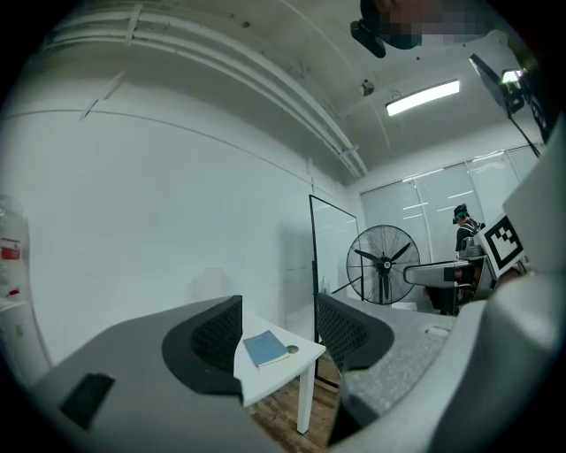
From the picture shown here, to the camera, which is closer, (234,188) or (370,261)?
(234,188)

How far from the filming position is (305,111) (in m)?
1.295

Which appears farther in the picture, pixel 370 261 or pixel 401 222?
pixel 401 222

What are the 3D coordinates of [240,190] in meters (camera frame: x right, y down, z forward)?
(-0.360, -0.293, 1.063)

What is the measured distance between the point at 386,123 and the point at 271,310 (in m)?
3.918

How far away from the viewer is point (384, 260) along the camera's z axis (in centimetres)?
111.5

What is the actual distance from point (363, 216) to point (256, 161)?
226.2 cm

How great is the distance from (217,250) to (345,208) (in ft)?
7.822

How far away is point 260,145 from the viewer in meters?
1.390

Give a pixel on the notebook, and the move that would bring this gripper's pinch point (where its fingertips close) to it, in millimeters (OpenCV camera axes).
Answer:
(264, 348), offset (-98, 517, 379)

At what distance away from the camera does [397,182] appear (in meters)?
2.062

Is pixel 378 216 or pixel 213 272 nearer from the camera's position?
pixel 213 272

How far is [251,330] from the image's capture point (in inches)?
25.62

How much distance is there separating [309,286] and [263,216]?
906 mm

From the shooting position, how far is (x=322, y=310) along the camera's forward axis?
101mm

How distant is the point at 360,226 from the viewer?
2448mm

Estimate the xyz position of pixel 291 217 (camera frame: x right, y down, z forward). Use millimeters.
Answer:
(77, -91, 1406)

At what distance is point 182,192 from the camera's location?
2.460ft
